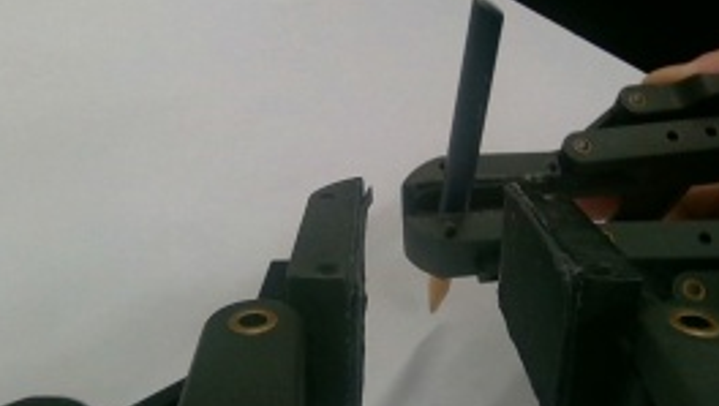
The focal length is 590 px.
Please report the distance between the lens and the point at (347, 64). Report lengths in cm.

36.5 centimetres

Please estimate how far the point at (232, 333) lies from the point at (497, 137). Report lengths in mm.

301 millimetres

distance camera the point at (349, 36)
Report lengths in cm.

39.2 centimetres

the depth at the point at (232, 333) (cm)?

7.1 centimetres

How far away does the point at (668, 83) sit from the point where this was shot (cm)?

16.9 centimetres

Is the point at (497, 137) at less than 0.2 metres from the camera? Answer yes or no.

No

